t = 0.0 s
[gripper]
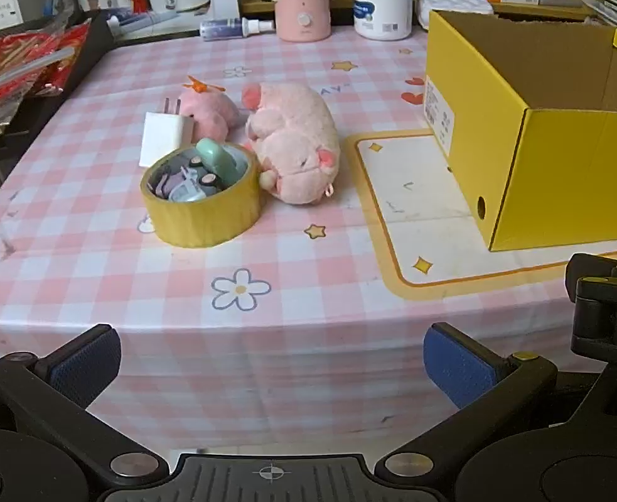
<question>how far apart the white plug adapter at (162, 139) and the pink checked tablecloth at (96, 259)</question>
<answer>around 0.125 meters</answer>
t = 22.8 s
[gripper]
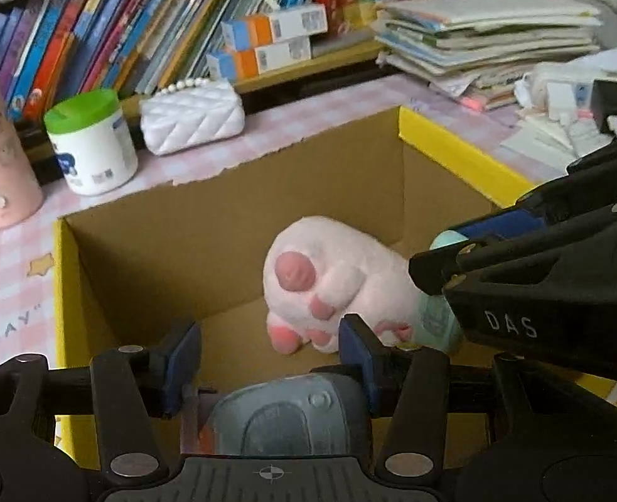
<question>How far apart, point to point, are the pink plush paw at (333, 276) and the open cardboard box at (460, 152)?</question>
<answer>around 0.104 meters</answer>
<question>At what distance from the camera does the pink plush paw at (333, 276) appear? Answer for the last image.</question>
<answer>around 0.263 meters</answer>
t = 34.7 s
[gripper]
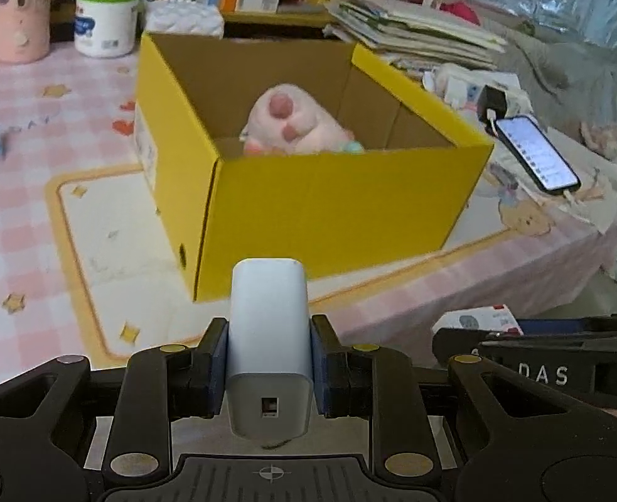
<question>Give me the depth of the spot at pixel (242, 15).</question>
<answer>around 0.756 meters</answer>
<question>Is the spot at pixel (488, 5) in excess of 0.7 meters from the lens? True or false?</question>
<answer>true</answer>
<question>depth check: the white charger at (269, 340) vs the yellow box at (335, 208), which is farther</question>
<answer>the yellow box</answer>
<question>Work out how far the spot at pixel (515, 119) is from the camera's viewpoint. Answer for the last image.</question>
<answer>around 0.681 meters</answer>
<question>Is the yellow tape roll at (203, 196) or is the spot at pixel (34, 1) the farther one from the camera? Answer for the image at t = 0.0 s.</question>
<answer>the spot at pixel (34, 1)</answer>
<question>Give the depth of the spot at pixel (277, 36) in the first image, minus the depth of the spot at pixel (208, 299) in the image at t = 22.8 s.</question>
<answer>0.359 meters</answer>
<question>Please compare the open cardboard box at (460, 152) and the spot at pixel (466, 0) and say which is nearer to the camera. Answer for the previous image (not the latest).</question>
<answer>the open cardboard box at (460, 152)</answer>
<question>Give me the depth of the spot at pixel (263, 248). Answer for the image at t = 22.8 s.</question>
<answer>around 0.321 meters</answer>
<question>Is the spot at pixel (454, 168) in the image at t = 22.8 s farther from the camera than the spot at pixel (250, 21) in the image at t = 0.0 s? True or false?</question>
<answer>false</answer>
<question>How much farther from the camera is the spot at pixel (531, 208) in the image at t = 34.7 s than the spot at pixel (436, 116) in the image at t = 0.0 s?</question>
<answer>0.121 meters</answer>
